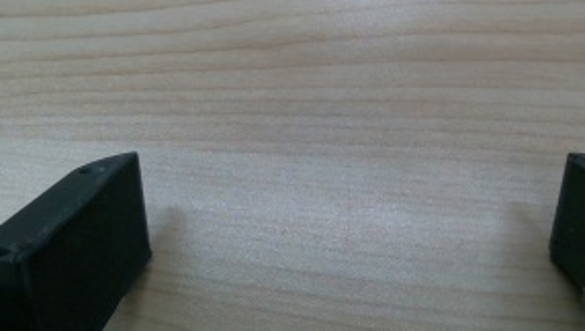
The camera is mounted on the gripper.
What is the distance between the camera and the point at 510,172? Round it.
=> That's 0.10 metres.
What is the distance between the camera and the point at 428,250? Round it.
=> That's 0.10 metres.
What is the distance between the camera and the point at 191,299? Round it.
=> That's 0.10 metres.
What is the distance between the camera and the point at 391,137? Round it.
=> That's 0.11 metres.
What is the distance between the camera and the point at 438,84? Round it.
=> That's 0.12 metres.
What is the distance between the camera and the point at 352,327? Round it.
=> That's 0.09 metres.
